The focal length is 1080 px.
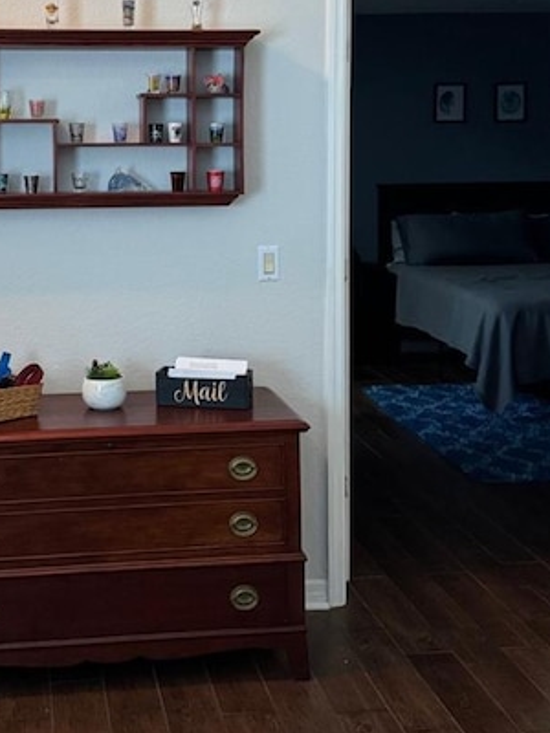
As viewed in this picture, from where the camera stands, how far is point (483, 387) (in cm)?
602

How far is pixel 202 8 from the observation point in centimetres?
330

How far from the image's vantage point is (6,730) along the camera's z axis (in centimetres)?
295

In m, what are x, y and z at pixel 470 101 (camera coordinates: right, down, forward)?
(1.48, -2.01, 8.17)

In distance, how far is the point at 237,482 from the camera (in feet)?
10.4

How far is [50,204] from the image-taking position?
3.22 meters

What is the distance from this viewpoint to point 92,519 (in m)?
3.11

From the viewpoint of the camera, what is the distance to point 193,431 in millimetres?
3119

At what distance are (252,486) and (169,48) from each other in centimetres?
136

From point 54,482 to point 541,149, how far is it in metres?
6.24

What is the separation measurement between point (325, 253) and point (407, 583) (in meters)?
1.23

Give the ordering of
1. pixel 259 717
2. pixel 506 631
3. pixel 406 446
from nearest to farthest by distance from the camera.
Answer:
1. pixel 259 717
2. pixel 506 631
3. pixel 406 446

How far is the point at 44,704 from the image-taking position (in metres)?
3.08

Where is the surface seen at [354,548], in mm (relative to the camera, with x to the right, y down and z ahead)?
(290, 671, 4246)

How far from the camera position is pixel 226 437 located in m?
3.16

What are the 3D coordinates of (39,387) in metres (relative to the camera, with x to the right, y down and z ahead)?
(-0.70, 0.06, 3.18)

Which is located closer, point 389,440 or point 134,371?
point 134,371

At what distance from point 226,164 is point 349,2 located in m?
0.67

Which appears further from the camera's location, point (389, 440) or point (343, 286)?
point (389, 440)

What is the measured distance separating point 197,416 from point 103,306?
20.3 inches

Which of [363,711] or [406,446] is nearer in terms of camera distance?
[363,711]

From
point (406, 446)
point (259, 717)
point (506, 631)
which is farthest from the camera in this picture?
point (406, 446)

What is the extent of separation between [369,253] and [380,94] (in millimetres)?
1199
